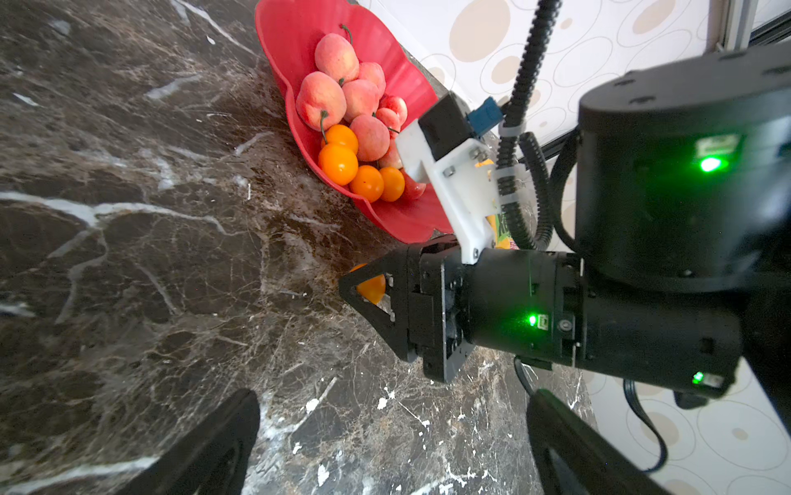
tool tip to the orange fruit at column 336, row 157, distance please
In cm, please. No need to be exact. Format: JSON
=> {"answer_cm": 17}
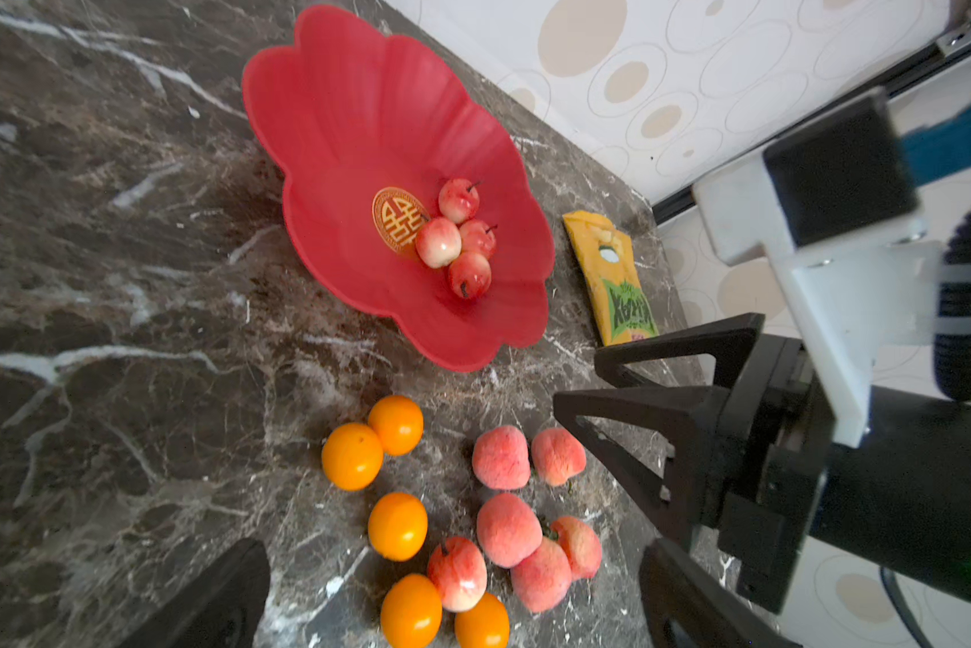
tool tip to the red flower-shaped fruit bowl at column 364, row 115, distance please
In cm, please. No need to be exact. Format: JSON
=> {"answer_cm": 30}
